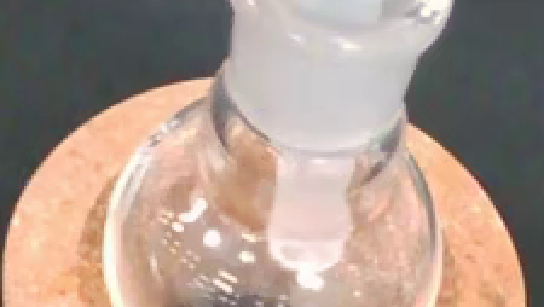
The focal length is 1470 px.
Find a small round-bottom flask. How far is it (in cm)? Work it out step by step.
Location: (272, 242)
Opposite edges: (136, 153), (428, 195)
Apparent size = √((428 - 136)² + (195 - 153)²) = 295 px
Real size ≈ 4.2 cm
Depth = focal length · real size / apparent size = 1470 · 4.2 / 295 = 20.9 cm
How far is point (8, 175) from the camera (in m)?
0.256
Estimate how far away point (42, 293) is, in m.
0.209
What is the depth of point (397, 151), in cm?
19.3
